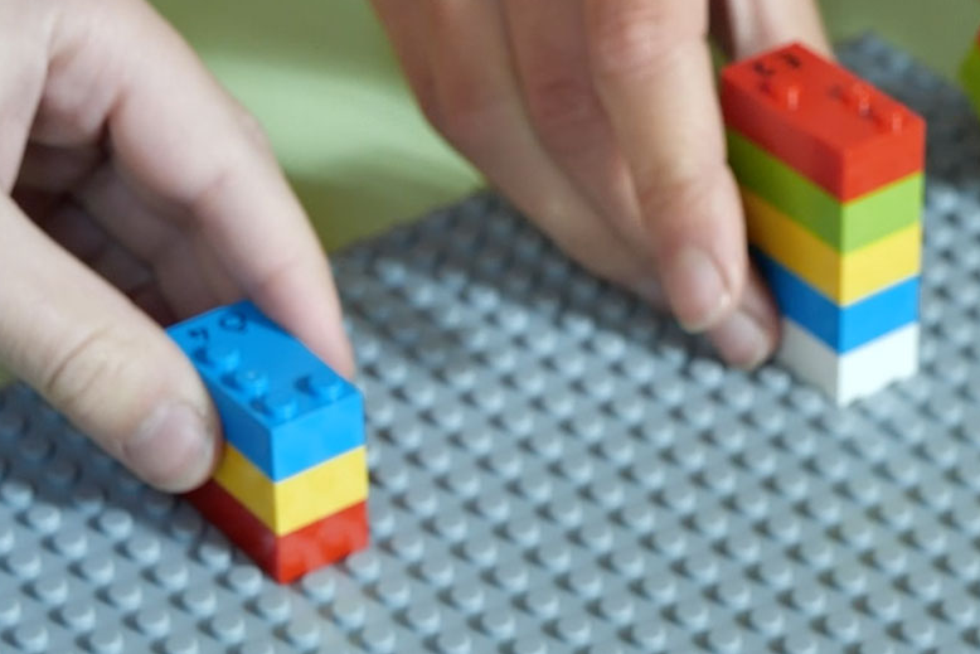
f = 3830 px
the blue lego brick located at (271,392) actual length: 1.1 in
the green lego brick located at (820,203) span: 1.2 in
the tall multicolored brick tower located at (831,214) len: 2.2 in
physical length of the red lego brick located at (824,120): 1.3 in
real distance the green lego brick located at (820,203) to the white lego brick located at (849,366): 1.0 in
